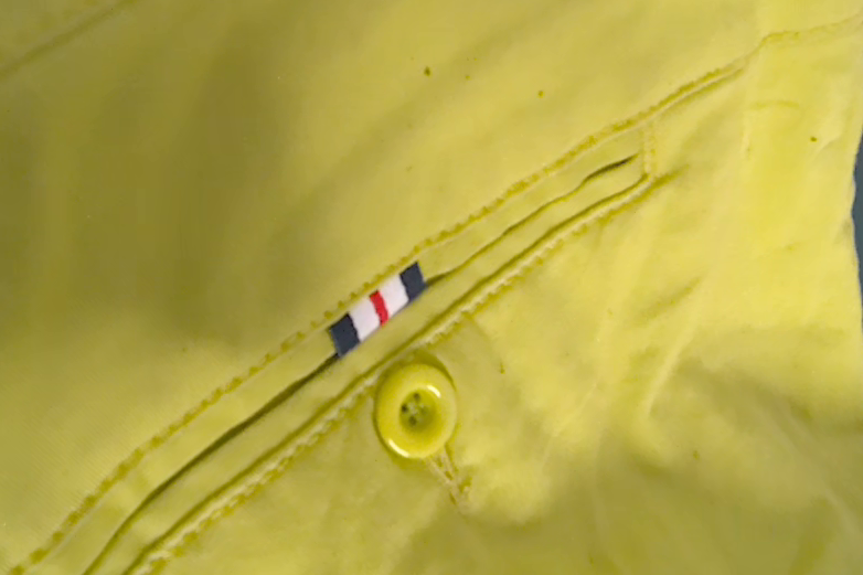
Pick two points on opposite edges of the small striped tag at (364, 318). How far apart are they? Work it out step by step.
Real size ≈ 1.7 cm
Opposite edges: (333, 344), (421, 273)
Size in the image = √((421 − 333)² + (344 − 273)²) = 113 px
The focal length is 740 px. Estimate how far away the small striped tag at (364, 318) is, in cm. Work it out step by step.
Depth = focal length × real size / size in the image = 740 × 1.7 / 113 = 11.1 cm
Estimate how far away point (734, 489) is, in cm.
16.6
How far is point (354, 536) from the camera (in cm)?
11.9
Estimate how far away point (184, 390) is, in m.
0.100
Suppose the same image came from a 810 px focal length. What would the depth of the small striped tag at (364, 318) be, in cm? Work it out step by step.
Depth = focal length × real size / size in the image = 810 × 1.7 / 113 = 12.2 cm
